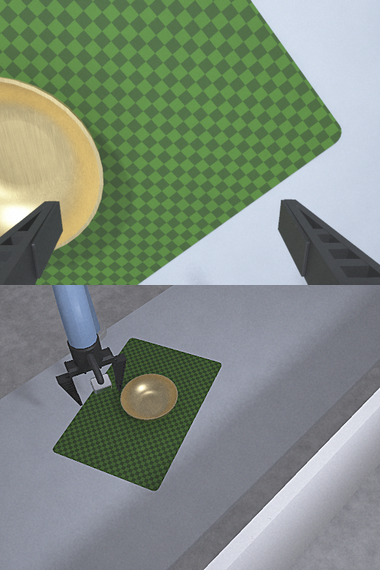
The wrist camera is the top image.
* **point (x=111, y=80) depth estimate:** 309 mm
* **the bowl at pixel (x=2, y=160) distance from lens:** 323 mm
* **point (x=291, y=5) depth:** 302 mm
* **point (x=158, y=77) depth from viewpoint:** 312 mm
